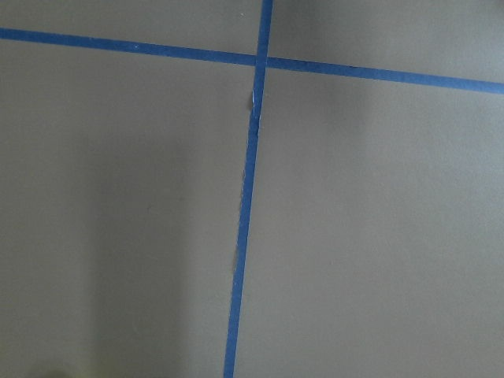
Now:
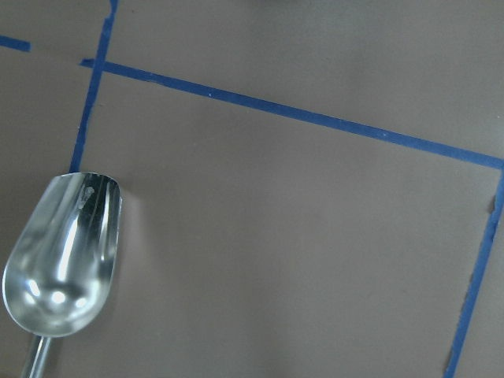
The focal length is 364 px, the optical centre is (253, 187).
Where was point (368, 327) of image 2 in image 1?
[153, 241]
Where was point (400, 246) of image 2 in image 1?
[170, 155]
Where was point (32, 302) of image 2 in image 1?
out of view
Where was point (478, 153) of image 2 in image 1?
[229, 53]
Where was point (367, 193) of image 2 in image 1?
[129, 107]
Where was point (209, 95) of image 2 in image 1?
out of view
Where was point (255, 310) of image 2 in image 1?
[38, 242]
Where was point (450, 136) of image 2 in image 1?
[199, 40]
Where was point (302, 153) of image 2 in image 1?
[57, 77]
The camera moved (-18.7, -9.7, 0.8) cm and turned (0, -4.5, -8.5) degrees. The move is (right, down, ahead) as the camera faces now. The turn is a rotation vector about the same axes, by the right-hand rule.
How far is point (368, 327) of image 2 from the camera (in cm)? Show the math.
Same point in image 1: (153, 241)
Lens distortion: small
Without the rotation = (153, 241) rotated by (0, 4.5, 8.5) degrees = (176, 227)
Parallax in x = 176 − 368 = -192 px
Pixels from centre = 176 − 253 = -77 px
Depth = (focal length × move right − pixels from centre × move ahead) / parallax = (364 × (-18.7) − (-77) × 0.8) / (-192) = (-6806.8 − (-61.6)) / (-192) = -6745.2 / (-192) = 35.1 cm
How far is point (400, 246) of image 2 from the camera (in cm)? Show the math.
Same point in image 1: (170, 155)
Lens distortion: small
Without the rotation = (170, 155) rotated by (0, 4.5, 8.5) degrees = (205, 146)
Parallax in x = 205 − 400 = -195 px
Pixels from centre = 205 − 253 = -48 px
Depth = (focal length × move right − pixels from centre × move ahead) / parallax = (364 × (-18.7) − (-48) × 0.8) / (-195) = (-6806.8 − (-38.4)) / (-195) = -6768.4 / (-195) = 34.7 cm
